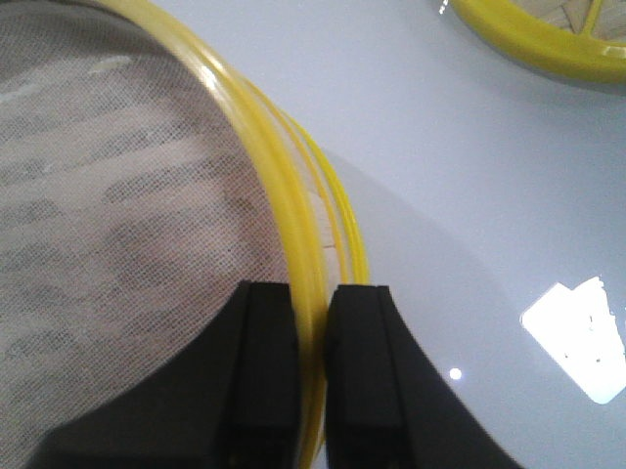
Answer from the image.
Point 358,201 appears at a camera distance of 276 mm.
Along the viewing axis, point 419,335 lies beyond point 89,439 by 199 mm.
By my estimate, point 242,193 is 150 mm from the camera.
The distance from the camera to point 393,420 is 72 mm.
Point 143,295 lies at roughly 154 mm from the camera.
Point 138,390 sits 73 mm from the camera.
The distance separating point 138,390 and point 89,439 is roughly 12 mm.
